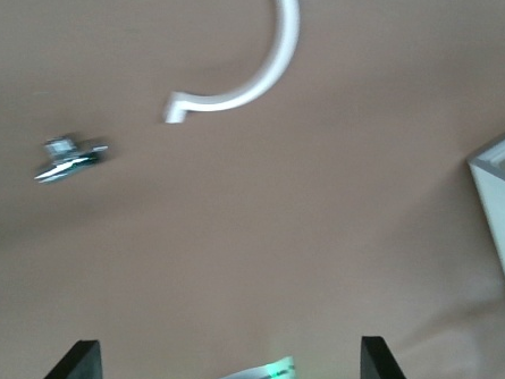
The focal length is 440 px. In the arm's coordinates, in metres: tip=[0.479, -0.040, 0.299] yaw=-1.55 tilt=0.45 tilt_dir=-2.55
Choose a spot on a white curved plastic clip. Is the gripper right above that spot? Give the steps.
White curved plastic clip: at (183, 102)
Going straight down, the gripper lands at: (169, 113)
Offset right in the image ≈ 0.013 m
Offset up in the image ≈ 0.011 m
Image right, in the arm's axes = (cos(yaw), sin(yaw)) = (cos(-1.55), sin(-1.55)) = (0.021, -1.000)
Image up, in the arm's axes = (-sin(yaw), cos(yaw)) = (1.000, 0.021)
Move = offset right × image right + offset up × image up = 0.013 × (0.021, -1.000) + 0.011 × (1.000, 0.021) = (0.011, -0.013) m
Target = tip + move = (0.479, -0.040) + (0.011, -0.013) = (0.490, -0.053) m
Distance to move = √(0.011² + (-0.013)²) = 0.017 m
Lined up (within 0.02 m)? 0.017 < 0.02, so yes
